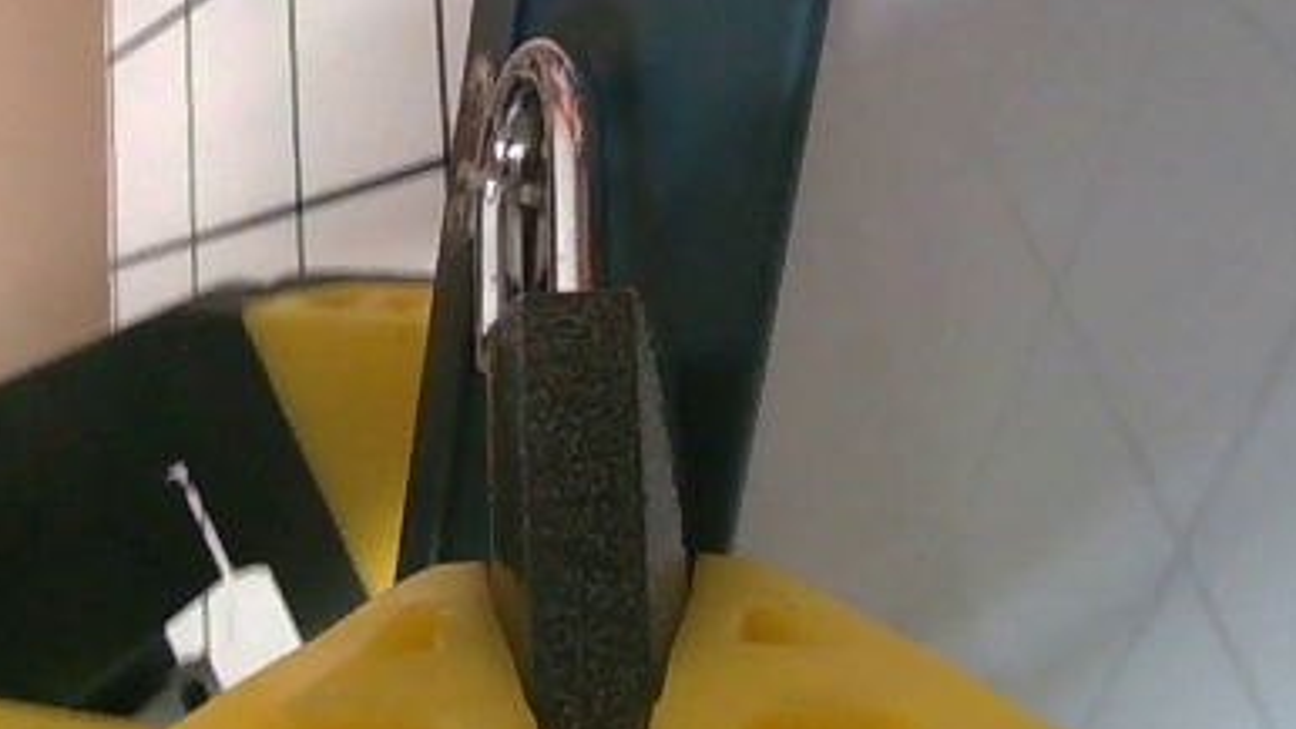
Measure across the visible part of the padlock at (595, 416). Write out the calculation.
True size ≈ 1.1 cm
Edges: (489, 422), (663, 413)
Apparent size = √((663 - 489)² + (422 - 413)²) = 174 px
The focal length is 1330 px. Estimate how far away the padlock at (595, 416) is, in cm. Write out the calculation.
Depth = focal length × true size / apparent size = 1330 × 1.1 / 174 = 8.4 cm
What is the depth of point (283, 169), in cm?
48.3
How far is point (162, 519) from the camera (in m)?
0.20
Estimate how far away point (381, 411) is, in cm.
19.3
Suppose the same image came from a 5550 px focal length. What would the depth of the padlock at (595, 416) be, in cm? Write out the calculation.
Depth = focal length × true size / apparent size = 5550 × 1.1 / 174 = 35.1 cm
